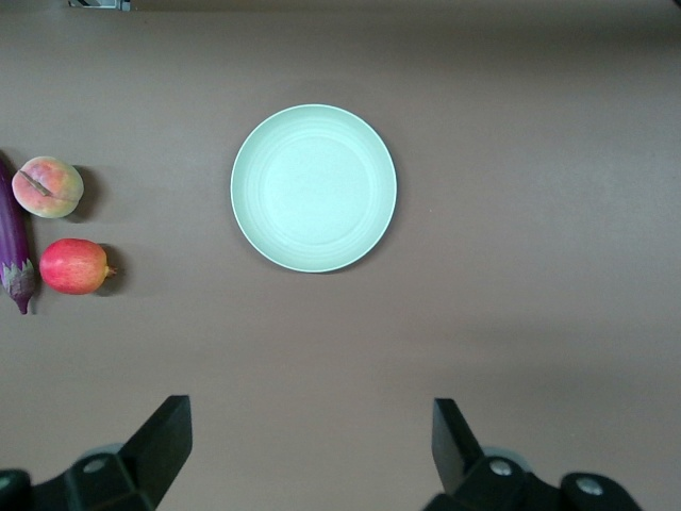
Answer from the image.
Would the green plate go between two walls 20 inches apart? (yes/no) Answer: Yes.
